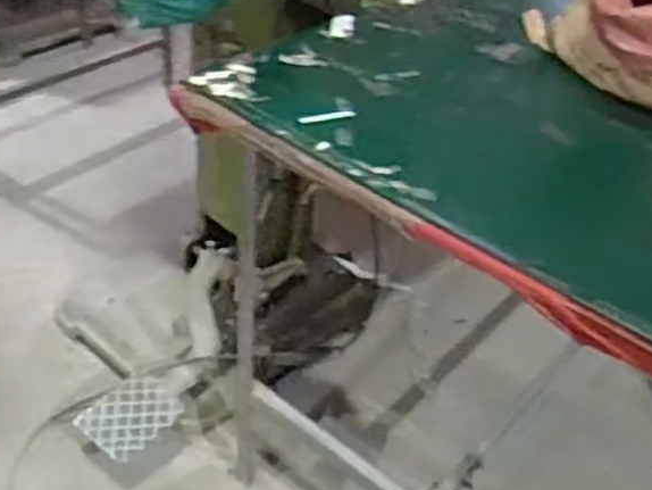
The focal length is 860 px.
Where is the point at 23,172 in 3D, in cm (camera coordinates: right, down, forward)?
(-80.0, -19.3, 233.0)

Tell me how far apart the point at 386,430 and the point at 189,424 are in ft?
1.318

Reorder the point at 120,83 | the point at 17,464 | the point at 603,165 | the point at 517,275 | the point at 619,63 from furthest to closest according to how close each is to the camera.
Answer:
the point at 120,83 → the point at 17,464 → the point at 603,165 → the point at 619,63 → the point at 517,275

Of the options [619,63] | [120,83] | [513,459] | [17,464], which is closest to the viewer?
[619,63]

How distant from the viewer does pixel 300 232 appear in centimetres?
183.3

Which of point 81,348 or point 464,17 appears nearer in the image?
point 464,17

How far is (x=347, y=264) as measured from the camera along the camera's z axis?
2068mm

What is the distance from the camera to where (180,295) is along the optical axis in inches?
71.77

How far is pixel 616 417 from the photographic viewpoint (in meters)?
1.644

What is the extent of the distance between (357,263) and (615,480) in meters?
0.793

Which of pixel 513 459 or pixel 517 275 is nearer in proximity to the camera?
pixel 517 275

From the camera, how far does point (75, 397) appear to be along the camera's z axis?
5.545ft

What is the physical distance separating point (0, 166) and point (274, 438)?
46.07 inches

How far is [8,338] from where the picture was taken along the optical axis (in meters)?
1.859

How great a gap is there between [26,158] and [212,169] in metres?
0.837

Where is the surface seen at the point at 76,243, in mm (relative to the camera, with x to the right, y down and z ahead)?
(-589, -3, 2074)

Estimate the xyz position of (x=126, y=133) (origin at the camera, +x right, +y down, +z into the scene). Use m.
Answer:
(-0.561, -0.314, 2.465)

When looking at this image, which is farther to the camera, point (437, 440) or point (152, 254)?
point (152, 254)

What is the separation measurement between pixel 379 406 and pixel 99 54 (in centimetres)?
160.0

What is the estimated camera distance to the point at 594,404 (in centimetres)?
166.8

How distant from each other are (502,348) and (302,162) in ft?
3.770

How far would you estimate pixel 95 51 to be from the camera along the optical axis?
2819mm

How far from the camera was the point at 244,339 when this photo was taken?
1.389m
